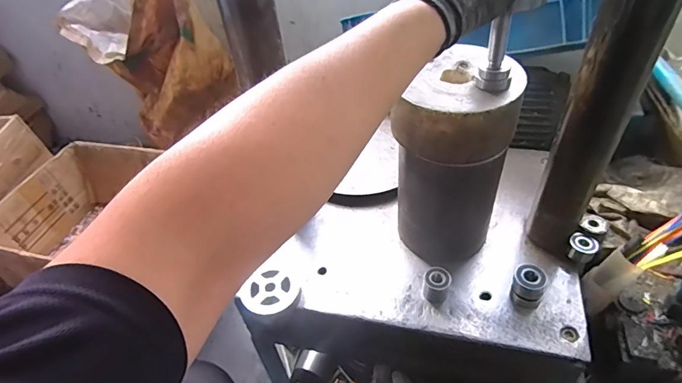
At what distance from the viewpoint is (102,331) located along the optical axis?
0.185m

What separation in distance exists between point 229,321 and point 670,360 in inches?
34.41

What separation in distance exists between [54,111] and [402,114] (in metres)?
1.522

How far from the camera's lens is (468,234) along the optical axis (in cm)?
56.2

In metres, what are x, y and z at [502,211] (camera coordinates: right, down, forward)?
(0.253, 0.031, 0.666)

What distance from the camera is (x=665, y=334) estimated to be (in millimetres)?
592

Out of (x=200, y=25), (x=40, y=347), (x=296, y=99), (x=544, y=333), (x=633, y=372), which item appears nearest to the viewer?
(x=40, y=347)

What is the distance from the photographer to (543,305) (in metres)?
0.552

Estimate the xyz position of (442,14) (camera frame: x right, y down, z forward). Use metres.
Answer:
(0.076, -0.133, 0.318)

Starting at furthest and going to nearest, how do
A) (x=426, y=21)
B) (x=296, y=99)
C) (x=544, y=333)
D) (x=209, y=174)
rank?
1. (x=544, y=333)
2. (x=426, y=21)
3. (x=296, y=99)
4. (x=209, y=174)

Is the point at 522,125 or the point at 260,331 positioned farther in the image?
the point at 522,125

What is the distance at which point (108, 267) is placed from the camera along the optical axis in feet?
0.668

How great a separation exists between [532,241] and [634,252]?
0.432 ft

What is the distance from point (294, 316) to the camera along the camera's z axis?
654 mm

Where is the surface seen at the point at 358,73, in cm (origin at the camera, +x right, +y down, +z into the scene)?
(1.2, -7.9, 28.3)

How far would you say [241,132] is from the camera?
0.781 feet

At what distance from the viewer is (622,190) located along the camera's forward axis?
72.5 cm

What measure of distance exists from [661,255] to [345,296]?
427mm

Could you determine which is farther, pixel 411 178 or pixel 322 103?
pixel 411 178

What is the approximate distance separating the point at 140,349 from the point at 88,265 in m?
0.048

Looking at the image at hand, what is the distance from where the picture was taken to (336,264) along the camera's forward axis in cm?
62.5

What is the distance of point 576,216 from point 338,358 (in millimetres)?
587

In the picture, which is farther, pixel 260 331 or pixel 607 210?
pixel 607 210
